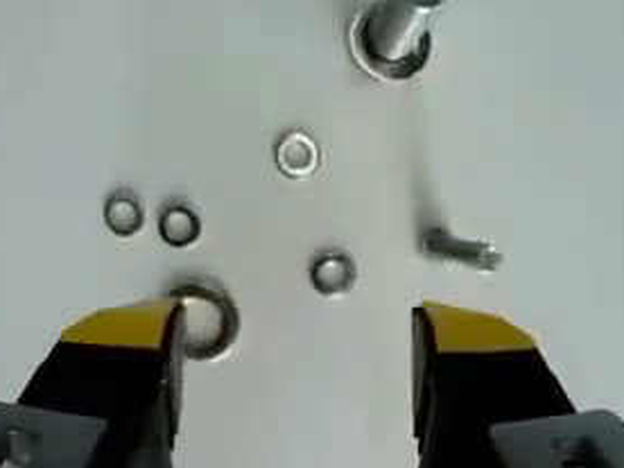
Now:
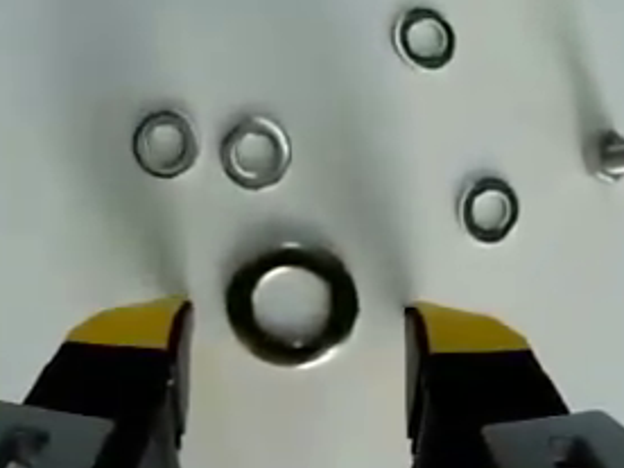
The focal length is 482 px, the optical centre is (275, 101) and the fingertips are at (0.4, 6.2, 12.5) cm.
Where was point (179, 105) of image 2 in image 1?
[131, 190]
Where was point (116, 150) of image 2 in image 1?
[92, 217]
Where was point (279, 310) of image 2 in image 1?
[191, 324]
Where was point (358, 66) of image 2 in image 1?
[247, 172]
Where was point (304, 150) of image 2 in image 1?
[209, 225]
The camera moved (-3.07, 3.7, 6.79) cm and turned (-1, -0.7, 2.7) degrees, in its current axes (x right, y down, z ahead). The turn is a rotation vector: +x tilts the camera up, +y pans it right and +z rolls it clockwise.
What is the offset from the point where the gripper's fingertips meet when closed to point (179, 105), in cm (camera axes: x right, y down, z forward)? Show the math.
Match in image 1: (131, 190)
Lens distortion: too large to triangulate
Depth by eye ~ 13.4 cm
Right of the camera = (x - centre x) * depth / focal length = (179 - 275) * 13.4 / 482 = -2.7 cm
Down from the camera = (y - centre y) * depth / focal length = (105 - 101) * 13.4 / 482 = 0.1 cm
From the fingertips = (right, down, depth) - fingertips = (-2.7, 0.1, 13.4) - (0.4, 6.2, 12.5) = (-3.1, -6.1, 0.9) cm
Between the fingers? no
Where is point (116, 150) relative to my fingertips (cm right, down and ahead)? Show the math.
Match in image 1: (92, 217)
Lens distortion: too large to triangulate
Depth by eye ~ 13.2 cm
Right of the camera ~ -4.6 cm
Down from the camera ~ 1.4 cm
From the fingertips = (right, down, depth) - fingertips = (-4.6, 1.4, 13.2) - (0.4, 6.2, 12.5) = (-5.0, -4.8, 0.7) cm
Between the fingers? no
